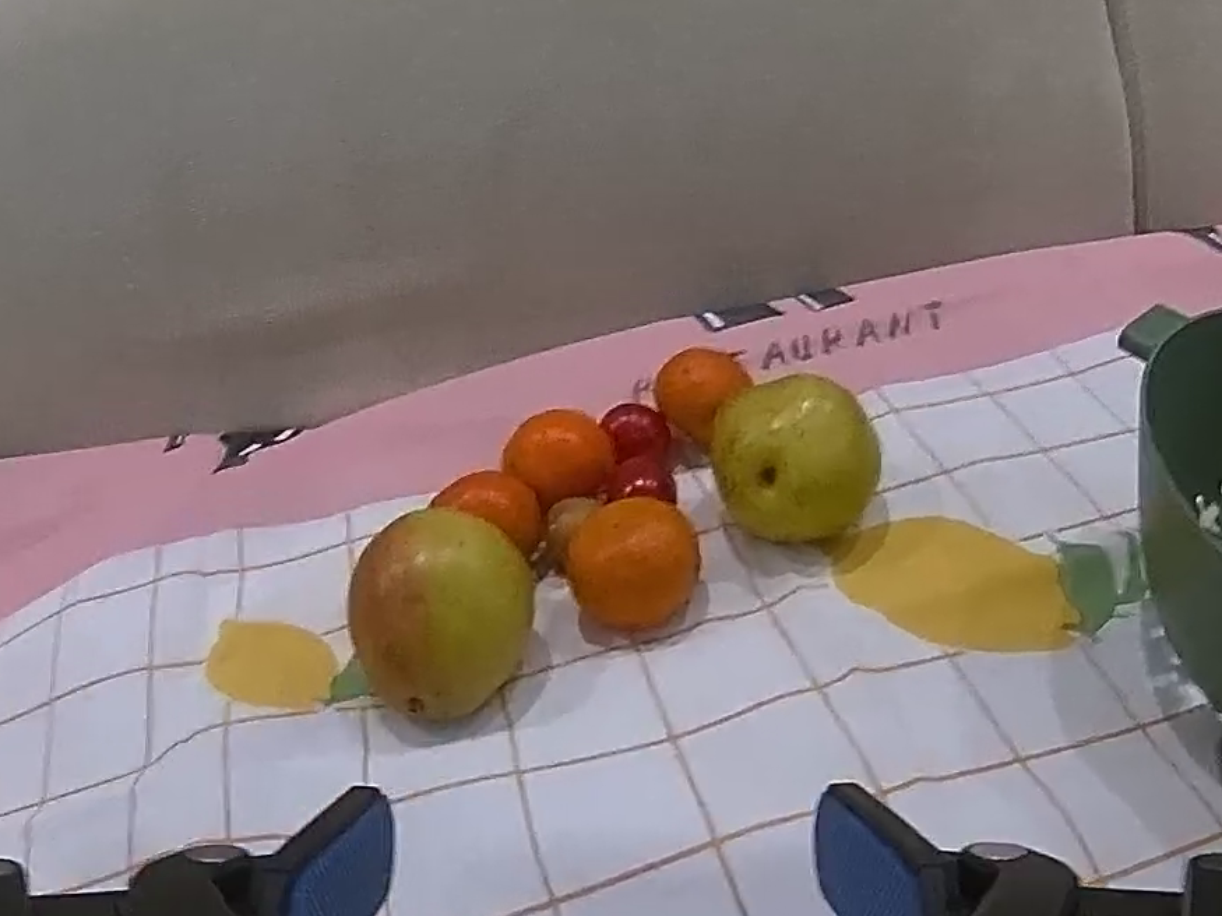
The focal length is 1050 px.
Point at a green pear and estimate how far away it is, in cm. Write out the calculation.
Location: (793, 441)
Endpoints: (776, 378), (817, 542)
Size in pixels = √((817 - 776)² + (542 - 378)²) = 169 px
Real size ≈ 6.0 cm
Depth = focal length · real size / size in pixels = 1050 · 6.0 / 169 = 37.3 cm
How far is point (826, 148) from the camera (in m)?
0.531
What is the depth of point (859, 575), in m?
0.364
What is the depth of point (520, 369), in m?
0.514
